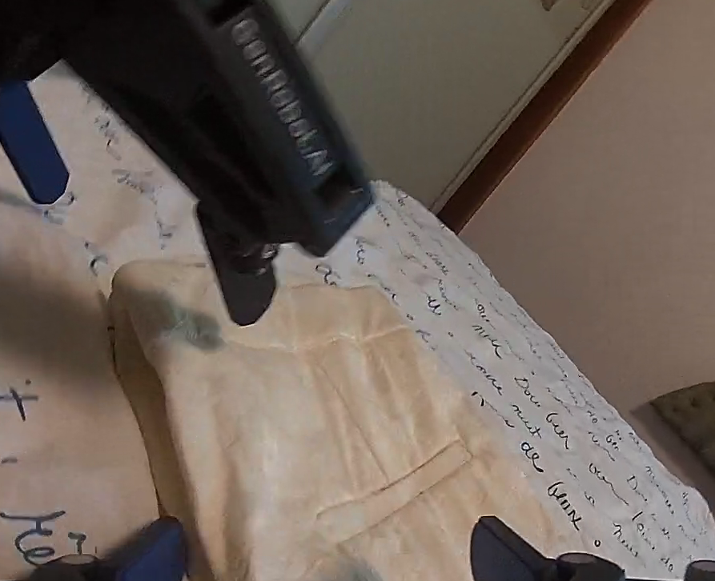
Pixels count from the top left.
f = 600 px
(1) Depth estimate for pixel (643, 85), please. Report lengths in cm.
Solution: approximately 150.0 centimeters
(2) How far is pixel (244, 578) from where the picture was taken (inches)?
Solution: approximately 5.2 inches
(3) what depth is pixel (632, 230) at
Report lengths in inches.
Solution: approximately 58.4 inches
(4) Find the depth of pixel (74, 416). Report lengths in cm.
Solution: approximately 15.6 centimeters
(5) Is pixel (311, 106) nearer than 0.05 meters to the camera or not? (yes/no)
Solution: no
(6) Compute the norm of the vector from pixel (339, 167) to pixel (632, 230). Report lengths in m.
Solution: approximately 1.569 meters
